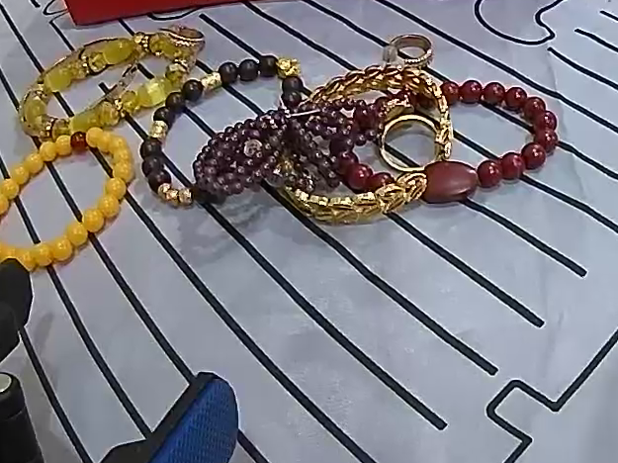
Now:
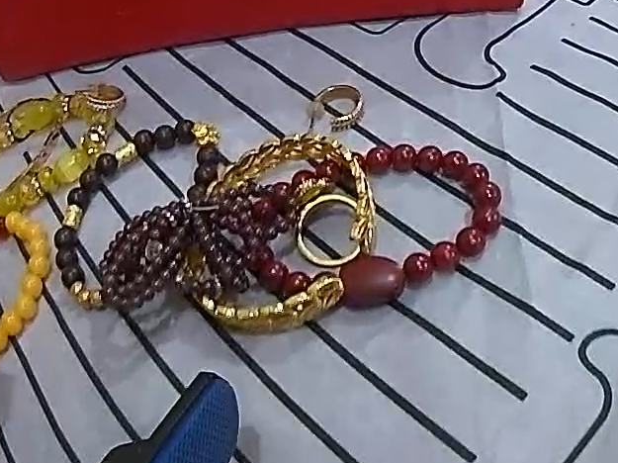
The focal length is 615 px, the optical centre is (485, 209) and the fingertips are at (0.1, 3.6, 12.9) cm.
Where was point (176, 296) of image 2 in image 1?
[264, 195]
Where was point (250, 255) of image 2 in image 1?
[336, 161]
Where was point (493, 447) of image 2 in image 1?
[559, 314]
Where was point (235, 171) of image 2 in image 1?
[323, 93]
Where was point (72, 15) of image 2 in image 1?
out of view
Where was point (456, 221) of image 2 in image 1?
[518, 141]
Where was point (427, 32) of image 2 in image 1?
out of view
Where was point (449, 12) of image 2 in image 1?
out of view
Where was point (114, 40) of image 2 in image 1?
out of view
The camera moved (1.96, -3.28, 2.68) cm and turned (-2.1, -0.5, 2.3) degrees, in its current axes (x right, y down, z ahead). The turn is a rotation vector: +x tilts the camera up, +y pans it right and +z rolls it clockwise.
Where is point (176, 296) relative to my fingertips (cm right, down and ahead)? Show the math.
Match in image 1: (264, 195)
Lens distortion: too large to triangulate
Depth by eye: about 15.6 cm
Right of the camera: about -8.7 cm
Down from the camera: about 2.4 cm
Offset = (right, down, depth) - fingertips = (-8.7, 2.4, 15.6) - (0.1, 3.6, 12.9) = (-8.8, -1.2, 2.7) cm
Between the fingers? no
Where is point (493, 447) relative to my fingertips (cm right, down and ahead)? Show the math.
Match in image 1: (559, 314)
Lens distortion: large, but it mostly cancels out here
With the camera's turn undone = (559, 314) rotated by (2.1, 0.5, -2.3) degrees = (568, 288)
Disparity in y = 288 - 447 = -159 px
Pixels from centre = 288 - 209 = 79 px
Depth = (focal length * move down - pixels from centre * move ahead) / disparity = (615 * (-3.28) - 79 * 2.68) / (-159) = (-2017.2 - 211.72) / (-159) = -2228.92 / (-159) = 14.0 cm
Right of the camera: about 0.2 cm
Down from the camera: about 5.7 cm
Offset = (right, down, depth) - fingertips = (0.2, 5.7, 14.0) - (0.1, 3.6, 12.9) = (0.1, 2.1, 1.1) cm
Between the fingers? no
